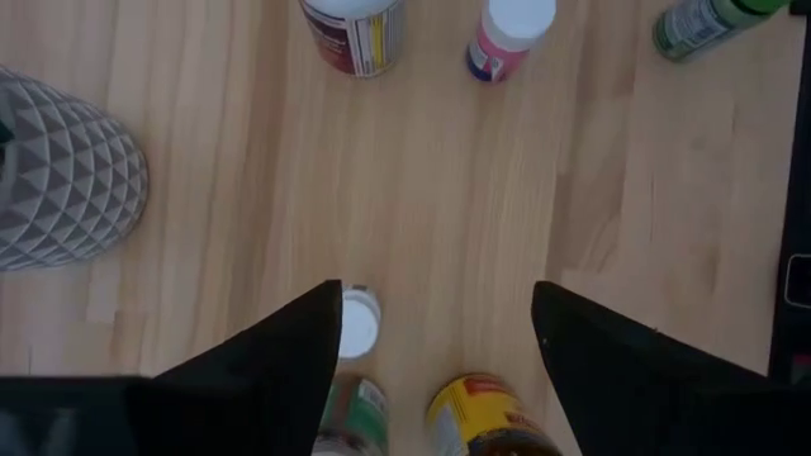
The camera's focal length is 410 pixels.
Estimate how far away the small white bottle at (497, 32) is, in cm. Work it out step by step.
Actual span: about 3.4 cm
Edges: (479, 25), (532, 46)
Apparent span = sqrt((532 - 479)^2 + (46 - 25)^2) = 57 px
Depth = focal length * actual span / apparent span = 410 * 3.4 / 57 = 24.5 cm
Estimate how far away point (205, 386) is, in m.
0.055
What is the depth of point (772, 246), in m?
0.364
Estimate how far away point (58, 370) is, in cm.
33.5
